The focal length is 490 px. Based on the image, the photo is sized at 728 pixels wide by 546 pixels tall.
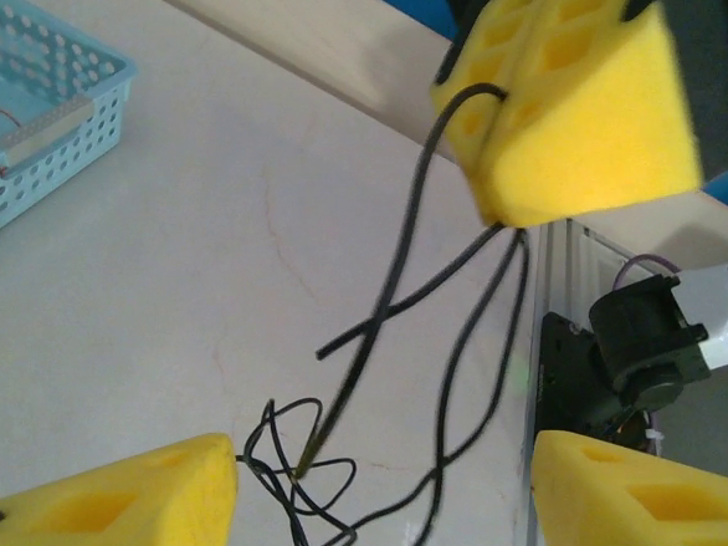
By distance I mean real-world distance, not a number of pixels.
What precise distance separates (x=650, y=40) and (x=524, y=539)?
0.382 metres

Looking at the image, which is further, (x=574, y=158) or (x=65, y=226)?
(x=65, y=226)

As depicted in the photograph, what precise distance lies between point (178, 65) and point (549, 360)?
0.520 m

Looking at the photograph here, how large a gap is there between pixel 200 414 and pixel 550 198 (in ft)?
1.004

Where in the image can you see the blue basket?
(40, 115)

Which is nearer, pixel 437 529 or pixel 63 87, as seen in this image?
pixel 437 529

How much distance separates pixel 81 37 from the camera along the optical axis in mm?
399

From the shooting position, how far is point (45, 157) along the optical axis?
354mm

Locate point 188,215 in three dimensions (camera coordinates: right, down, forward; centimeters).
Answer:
(-15.5, -5.0, 43.4)

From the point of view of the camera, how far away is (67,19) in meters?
0.537

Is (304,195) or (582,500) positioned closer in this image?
(582,500)

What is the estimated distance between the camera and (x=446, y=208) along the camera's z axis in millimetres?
589

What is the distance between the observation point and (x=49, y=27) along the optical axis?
15.76 inches

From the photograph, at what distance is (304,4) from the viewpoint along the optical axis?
2.002 ft

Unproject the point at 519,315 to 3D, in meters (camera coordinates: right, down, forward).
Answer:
(0.168, 0.045, 0.521)

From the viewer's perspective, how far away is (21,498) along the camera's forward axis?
0.229 ft

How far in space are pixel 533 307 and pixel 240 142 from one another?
365 mm

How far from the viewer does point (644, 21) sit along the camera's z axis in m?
0.077
